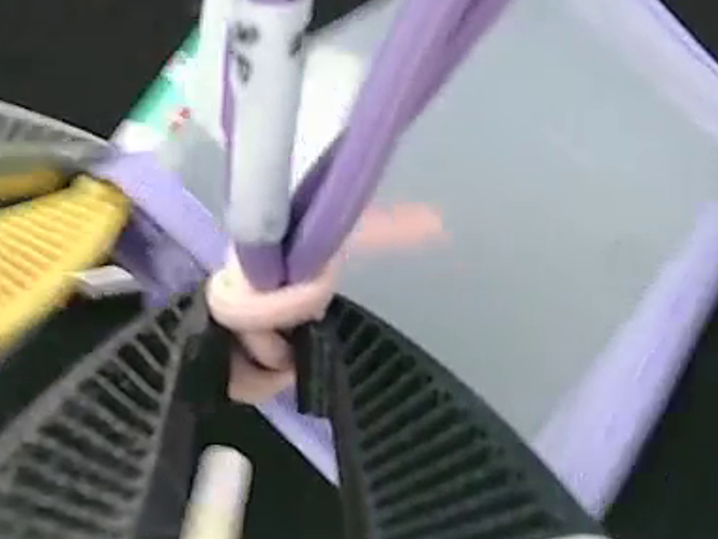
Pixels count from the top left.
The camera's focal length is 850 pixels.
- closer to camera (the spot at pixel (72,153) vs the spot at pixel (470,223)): spot at pixel (72,153)
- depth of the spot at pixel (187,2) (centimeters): 28.4
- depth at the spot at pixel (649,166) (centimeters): 30.9
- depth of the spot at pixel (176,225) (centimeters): 18.9
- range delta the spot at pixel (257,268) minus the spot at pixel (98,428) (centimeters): 2.4
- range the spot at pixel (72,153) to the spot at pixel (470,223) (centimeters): 14.1
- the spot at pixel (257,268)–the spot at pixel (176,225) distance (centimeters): 7.3
